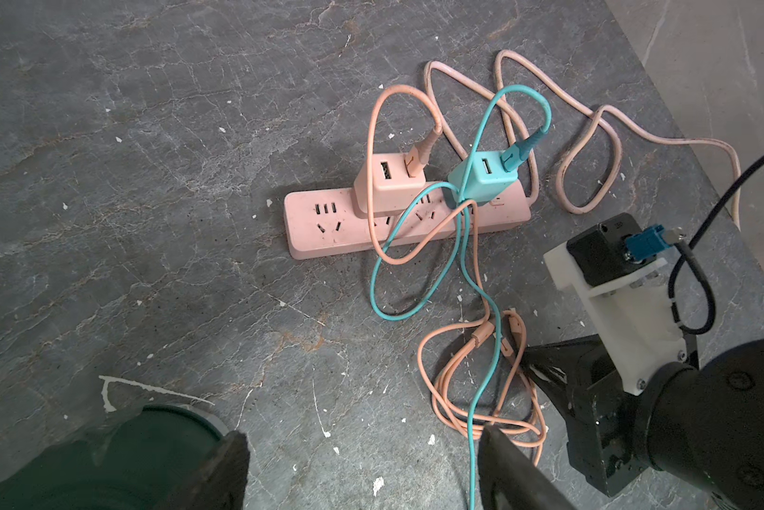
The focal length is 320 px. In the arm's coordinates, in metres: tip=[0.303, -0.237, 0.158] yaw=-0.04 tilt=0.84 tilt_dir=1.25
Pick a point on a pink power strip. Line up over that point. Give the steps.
Pink power strip: at (324, 227)
Going straight down, the gripper lands at: (302, 413)
Gap right in the image ≈ 0.005 m
Gap up in the image ≈ 0.122 m
Image right, in the arm's axes = (cos(yaw), sin(yaw)) = (cos(-0.04), sin(-0.04)) = (0.999, -0.040)
Image up, in the arm's axes = (-sin(yaw), cos(yaw)) = (0.040, 0.999)
Move = gap right × image right + gap up × image up = 0.005 × (0.999, -0.040) + 0.122 × (0.040, 0.999) = (0.010, 0.122) m
Target = tip + move = (0.303, -0.237) + (0.010, 0.122) = (0.313, -0.115) m
Length of the move = √(0.010² + 0.122²) = 0.122 m
Lined up to begin with (within 0.02 m)? 0.122 ≥ 0.02, so no
